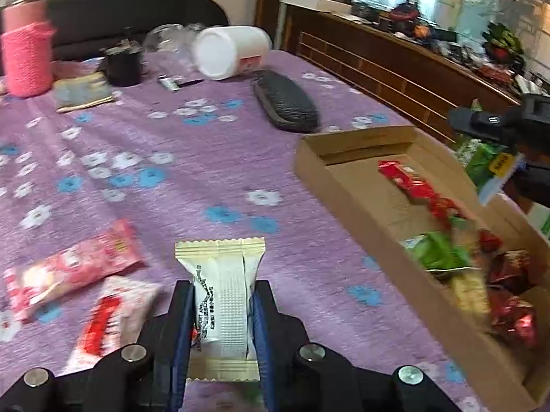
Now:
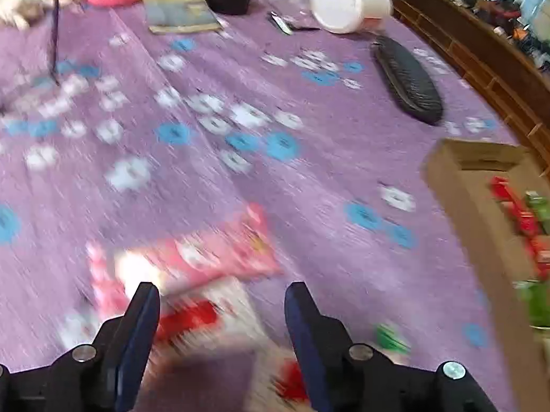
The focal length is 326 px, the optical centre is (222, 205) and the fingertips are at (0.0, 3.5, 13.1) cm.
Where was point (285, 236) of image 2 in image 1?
[148, 238]
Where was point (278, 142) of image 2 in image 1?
[148, 175]
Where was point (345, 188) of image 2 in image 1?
[207, 197]
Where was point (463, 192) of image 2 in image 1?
[330, 178]
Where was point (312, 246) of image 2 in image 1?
[174, 243]
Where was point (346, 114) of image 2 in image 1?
[218, 143]
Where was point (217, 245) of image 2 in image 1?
[88, 249]
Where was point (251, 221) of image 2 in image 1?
[118, 231]
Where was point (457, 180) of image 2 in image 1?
[323, 170]
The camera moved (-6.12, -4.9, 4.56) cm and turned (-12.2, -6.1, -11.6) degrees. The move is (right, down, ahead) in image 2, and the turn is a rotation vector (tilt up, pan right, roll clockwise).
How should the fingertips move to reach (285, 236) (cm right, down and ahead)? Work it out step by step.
In image 1: (148, 238)
Lens distortion: small
With the camera's turn undone = (148, 238) rotated by (12.2, 6.1, 11.6) degrees = (185, 157)
Disparity in x = 185 - 285 = -100 px
Pixels from centre = 185 - 222 = -37 px
Depth = (focal length * move right - pixels from centre * move ahead) / disparity = (326 * (-6.12) - (-37) * 4.56) / (-100) = (-1995.12 - (-168.72)) / (-100) = -1826.4 / (-100) = 18.3 cm
Right of the camera = (x - centre x) * depth / focal length = (285 - 222) * 18.3 / 326 = 3.5 cm
Down from the camera = (y - centre y) * depth / focal length = (236 - 205) * 18.3 / 326 = 1.7 cm
Offset = (right, down, depth) - fingertips = (3.5, 1.7, 18.3) - (0.0, 3.5, 13.1) = (3.5, -1.8, 5.2) cm
Would the fingertips close on that exact spot? no
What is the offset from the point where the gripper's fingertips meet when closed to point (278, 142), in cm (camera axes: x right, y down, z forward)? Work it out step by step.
In image 1: (148, 175)
Lens distortion: small
With the camera's turn undone = (148, 175) rotated by (12.2, 6.1, 11.6) degrees = (196, 93)
Disparity in x = 196 - 278 = -82 px
Pixels from centre = 196 - 222 = -26 px
Depth = (focal length * move right - pixels from centre * move ahead) / disparity = (326 * (-6.12) - (-26) * 4.56) / (-82) = (-1995.12 - (-118.56)) / (-82) = -1876.56 / (-82) = 22.9 cm
Right of the camera = (x - centre x) * depth / focal length = (278 - 222) * 22.9 / 326 = 3.9 cm
Down from the camera = (y - centre y) * depth / focal length = (142 - 205) * 22.9 / 326 = -4.4 cm
Offset = (right, down, depth) - fingertips = (3.9, -4.4, 22.9) - (0.0, 3.5, 13.1) = (3.9, -7.9, 9.8) cm
Would the fingertips close on that exact spot? no
